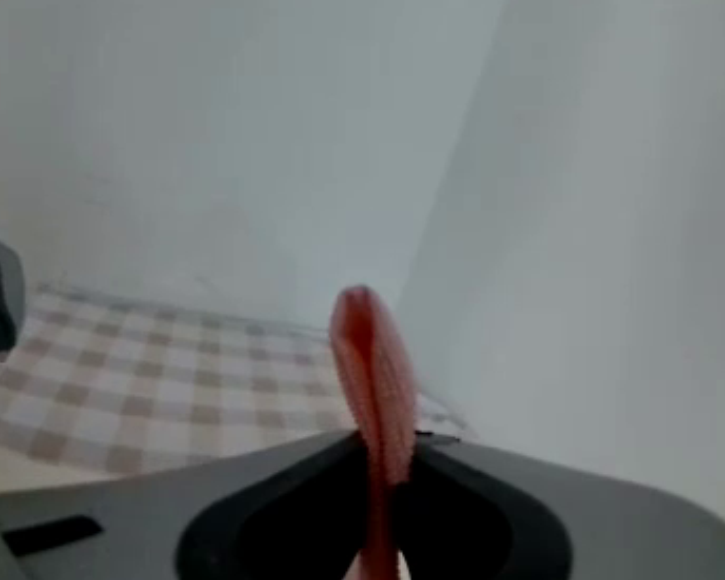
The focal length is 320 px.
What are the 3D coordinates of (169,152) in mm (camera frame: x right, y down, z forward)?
(-318, -219, 451)

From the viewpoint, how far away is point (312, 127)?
0.515 m

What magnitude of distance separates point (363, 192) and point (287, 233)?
0.164 metres

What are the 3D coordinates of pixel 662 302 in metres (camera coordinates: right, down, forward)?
(0.315, 0.018, 0.256)

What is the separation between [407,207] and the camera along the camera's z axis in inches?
25.12

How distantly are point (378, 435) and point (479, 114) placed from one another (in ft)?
2.130

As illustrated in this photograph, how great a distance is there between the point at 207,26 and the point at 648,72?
653mm

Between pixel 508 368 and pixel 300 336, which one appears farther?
pixel 300 336

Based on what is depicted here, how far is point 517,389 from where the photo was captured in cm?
40.5

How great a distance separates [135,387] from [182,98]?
43.2 centimetres

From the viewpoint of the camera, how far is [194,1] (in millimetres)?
364

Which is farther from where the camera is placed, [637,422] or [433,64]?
[433,64]

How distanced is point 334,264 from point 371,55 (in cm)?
40.2

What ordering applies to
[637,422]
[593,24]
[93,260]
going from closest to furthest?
[637,422] < [593,24] < [93,260]

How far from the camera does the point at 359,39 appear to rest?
1.542 ft

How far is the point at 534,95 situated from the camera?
0.439 meters

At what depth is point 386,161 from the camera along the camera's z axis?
0.584 m

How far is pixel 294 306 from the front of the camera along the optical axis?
62.2 cm

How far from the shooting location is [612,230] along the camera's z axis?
316 millimetres

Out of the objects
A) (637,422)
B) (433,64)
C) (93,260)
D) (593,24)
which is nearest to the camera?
(637,422)

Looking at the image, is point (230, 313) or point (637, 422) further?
point (230, 313)

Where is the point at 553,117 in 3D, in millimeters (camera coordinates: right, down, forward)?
(295, -267, 403)

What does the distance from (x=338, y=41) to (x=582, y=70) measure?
16.07 inches
